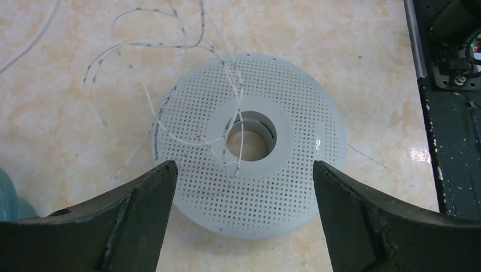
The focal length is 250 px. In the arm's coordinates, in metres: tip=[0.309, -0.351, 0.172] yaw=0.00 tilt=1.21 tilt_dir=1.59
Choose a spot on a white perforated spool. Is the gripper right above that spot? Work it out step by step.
White perforated spool: pixel (257, 207)
Where the gripper would land: (246, 188)
Offset right in the image ~ 0.010 m
Offset up in the image ~ -0.018 m
Image right, in the arm's axes = (cos(yaw), sin(yaw)) = (cos(0.00), sin(0.00)) = (1.000, 0.000)
Image up, in the arm's axes = (-sin(yaw), cos(yaw)) = (0.000, 1.000)
Move = offset right * image right + offset up * image up = 0.010 * (1.000, 0.000) + (-0.018) * (0.000, 1.000) = (0.010, -0.018) m
New position = tip + move = (0.309, -0.351) + (0.010, -0.018) = (0.319, -0.369) m
Distance to move = sqrt(0.010**2 + (-0.018)**2) = 0.021 m
Lined up (within 0.02 m)? 0.021 >= 0.02, so no
